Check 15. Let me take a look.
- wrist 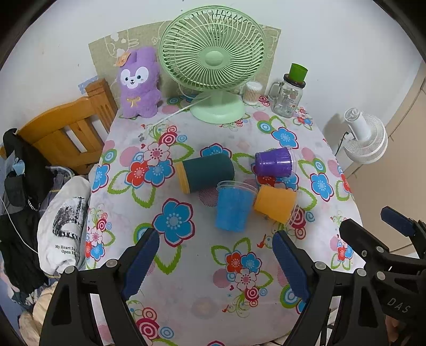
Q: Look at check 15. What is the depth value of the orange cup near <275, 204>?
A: roughly 287 mm
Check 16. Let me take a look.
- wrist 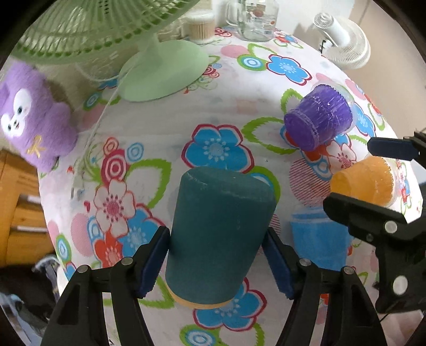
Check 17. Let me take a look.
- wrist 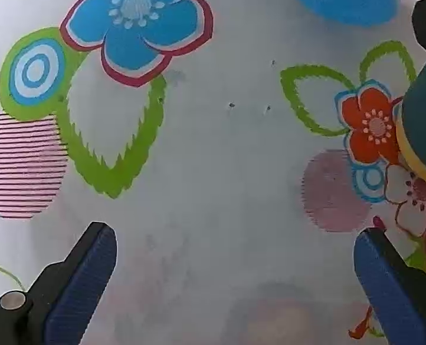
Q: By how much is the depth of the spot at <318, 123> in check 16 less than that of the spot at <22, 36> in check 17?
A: 48 mm
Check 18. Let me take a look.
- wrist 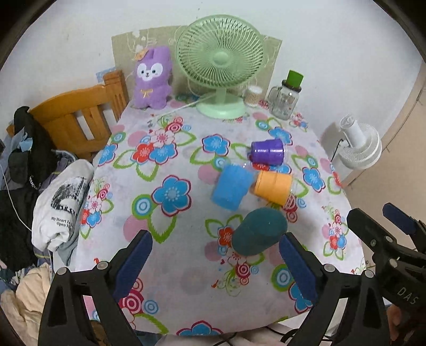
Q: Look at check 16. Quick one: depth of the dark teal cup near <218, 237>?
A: roughly 86 mm
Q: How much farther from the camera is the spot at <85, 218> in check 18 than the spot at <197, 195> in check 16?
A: 198 mm
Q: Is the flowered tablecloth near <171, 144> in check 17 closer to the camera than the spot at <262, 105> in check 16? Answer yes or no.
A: yes
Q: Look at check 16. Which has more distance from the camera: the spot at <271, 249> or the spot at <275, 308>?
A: the spot at <275, 308>
